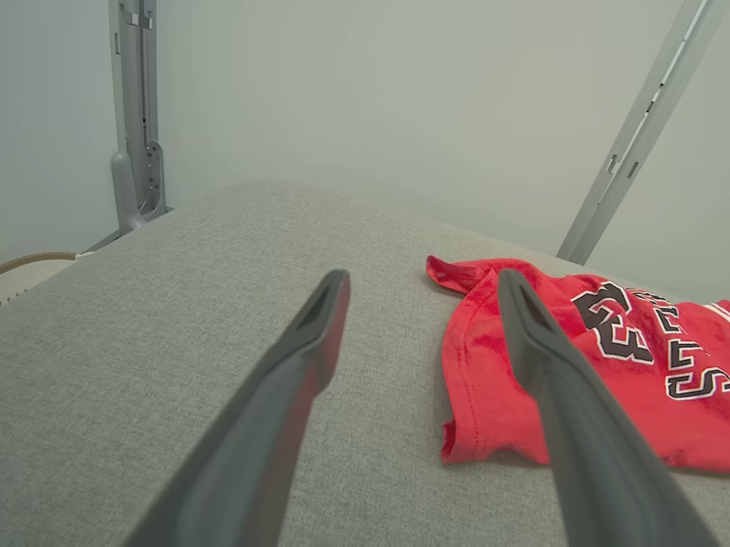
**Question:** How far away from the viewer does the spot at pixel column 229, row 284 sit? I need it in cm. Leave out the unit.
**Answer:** 32.4

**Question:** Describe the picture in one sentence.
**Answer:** A red garment with black and white lettering lies on a grey surface in front of pale panels, with two blurry gripper fingers in the foreground.

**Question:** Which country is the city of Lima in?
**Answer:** Peru

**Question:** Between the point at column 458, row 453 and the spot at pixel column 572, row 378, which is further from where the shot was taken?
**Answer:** point at column 458, row 453

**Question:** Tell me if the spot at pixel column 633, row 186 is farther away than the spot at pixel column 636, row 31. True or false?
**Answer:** true

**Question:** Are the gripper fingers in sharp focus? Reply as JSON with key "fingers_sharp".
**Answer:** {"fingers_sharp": false}

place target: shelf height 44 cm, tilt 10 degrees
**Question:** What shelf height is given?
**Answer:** The shelf height given is 44 cm.

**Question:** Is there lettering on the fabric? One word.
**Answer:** Yes

